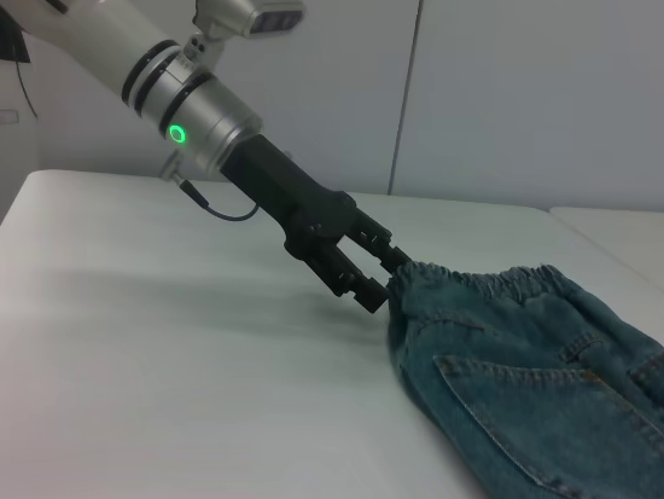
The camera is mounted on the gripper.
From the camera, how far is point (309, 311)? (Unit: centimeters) Around 54.5 cm.
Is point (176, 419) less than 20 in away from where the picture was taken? Yes
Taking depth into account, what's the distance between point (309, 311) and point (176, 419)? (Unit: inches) Estimated: 6.7 in.
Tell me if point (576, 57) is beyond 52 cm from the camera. Yes
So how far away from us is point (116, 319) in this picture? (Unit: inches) The depth is 19.5 in.
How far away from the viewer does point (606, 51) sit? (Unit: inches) Point (606, 51) sits about 33.9 in away.
